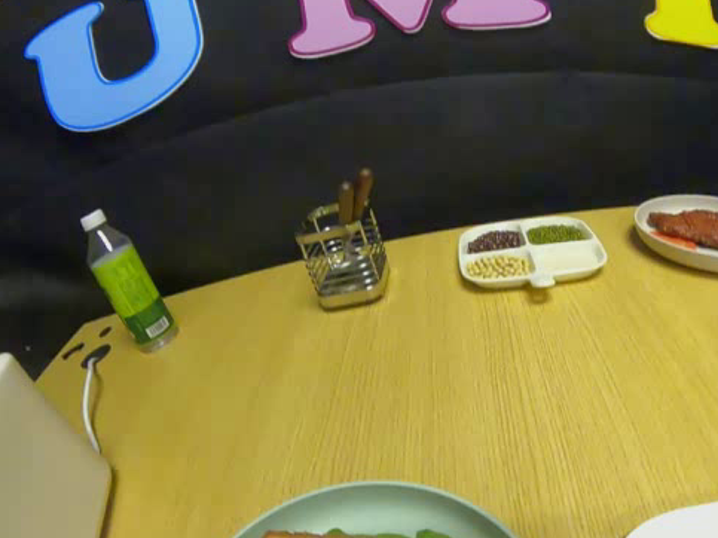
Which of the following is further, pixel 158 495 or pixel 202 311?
pixel 202 311

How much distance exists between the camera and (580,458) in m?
0.250

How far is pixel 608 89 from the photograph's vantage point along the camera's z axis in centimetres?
58.7

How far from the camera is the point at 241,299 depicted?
645 mm

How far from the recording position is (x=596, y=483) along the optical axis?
0.228 m

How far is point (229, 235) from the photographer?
0.739m

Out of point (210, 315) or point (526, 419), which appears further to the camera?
point (210, 315)

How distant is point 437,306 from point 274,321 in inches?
7.42

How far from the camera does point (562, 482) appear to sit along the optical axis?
237 millimetres

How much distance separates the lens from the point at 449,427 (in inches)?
12.23

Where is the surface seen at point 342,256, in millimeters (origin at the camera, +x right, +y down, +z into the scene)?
(-18, -16, 522)

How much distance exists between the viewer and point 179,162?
68.8cm

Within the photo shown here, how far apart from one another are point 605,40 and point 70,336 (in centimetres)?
106.1

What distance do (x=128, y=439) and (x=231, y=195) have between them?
0.427 m

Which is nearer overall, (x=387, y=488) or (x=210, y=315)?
(x=387, y=488)

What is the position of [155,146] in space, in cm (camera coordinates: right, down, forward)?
(-31.1, -22.9, 67.7)

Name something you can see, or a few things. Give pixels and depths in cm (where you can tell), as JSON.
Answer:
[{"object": "green-labelled bottle", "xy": [130, 281], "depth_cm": 56.7}, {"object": "pale green plate", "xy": [376, 506], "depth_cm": 23.9}, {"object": "wire cutlery holder", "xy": [341, 251]}]

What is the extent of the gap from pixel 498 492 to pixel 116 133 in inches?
29.47
